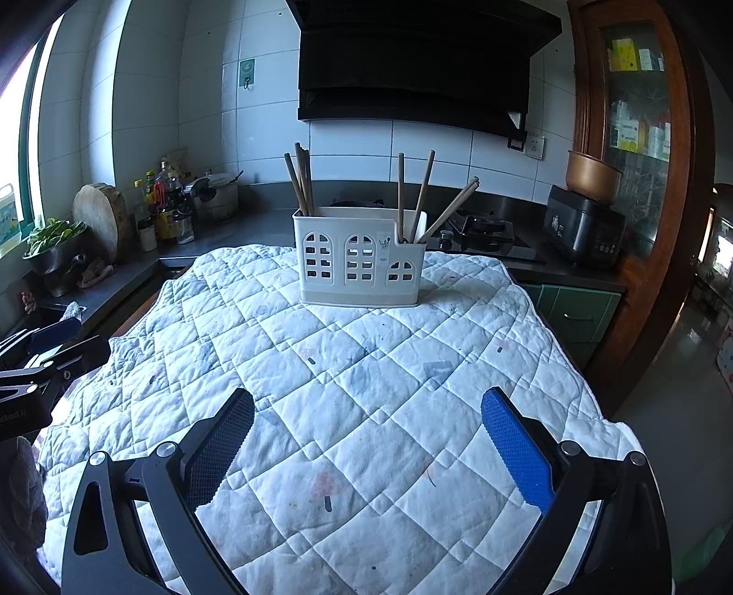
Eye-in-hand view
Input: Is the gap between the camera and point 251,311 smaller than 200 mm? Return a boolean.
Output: False
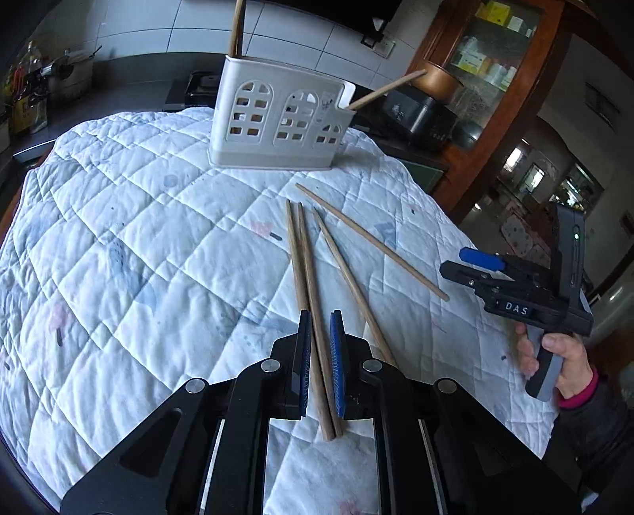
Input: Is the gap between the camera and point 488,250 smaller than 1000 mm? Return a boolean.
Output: False
